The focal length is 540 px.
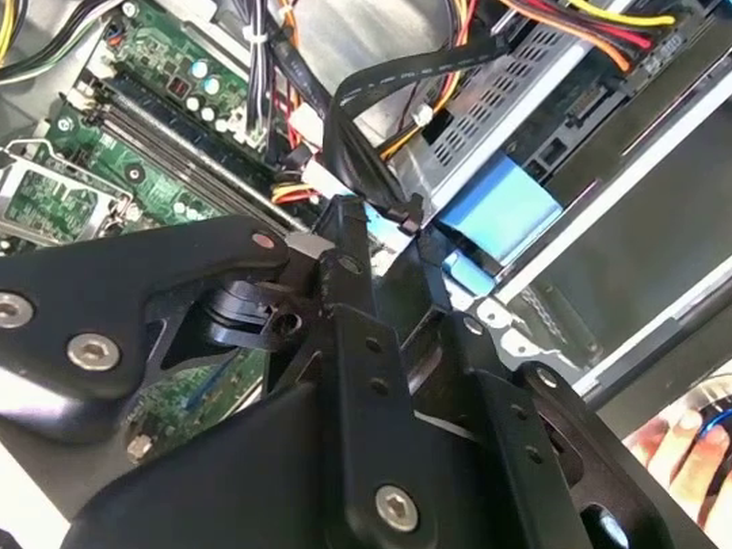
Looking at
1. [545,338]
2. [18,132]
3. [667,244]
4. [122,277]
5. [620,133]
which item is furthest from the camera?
[18,132]

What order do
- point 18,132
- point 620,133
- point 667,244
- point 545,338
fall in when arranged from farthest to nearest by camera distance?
point 18,132 > point 667,244 > point 545,338 > point 620,133

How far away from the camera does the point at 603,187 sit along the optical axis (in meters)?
0.171

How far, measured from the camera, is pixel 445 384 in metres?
0.108

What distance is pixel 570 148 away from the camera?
166 mm

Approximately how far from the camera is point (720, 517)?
1.215 ft

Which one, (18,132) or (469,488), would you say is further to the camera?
(18,132)

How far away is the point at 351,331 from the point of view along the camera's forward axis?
92mm

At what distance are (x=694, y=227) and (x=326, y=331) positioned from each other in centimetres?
18.5

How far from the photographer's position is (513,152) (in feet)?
0.568

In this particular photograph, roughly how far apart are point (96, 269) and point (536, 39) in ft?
0.564

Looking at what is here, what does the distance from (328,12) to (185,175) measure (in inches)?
4.56

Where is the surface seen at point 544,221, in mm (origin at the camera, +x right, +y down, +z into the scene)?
(55, -16, 170)

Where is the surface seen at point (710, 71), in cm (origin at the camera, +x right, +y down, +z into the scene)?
(9.9, -5.8, 15.8)

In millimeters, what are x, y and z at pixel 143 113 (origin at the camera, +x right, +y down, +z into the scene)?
(-110, -79, 259)

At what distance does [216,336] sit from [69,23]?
0.239m

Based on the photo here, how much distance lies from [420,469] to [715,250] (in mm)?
182

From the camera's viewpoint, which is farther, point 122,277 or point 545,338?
point 545,338

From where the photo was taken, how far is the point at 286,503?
0.064 meters

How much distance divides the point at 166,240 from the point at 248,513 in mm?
53

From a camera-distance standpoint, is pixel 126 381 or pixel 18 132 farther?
pixel 18 132

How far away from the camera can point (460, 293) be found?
180 mm

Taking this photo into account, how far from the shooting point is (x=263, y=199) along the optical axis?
0.927 feet
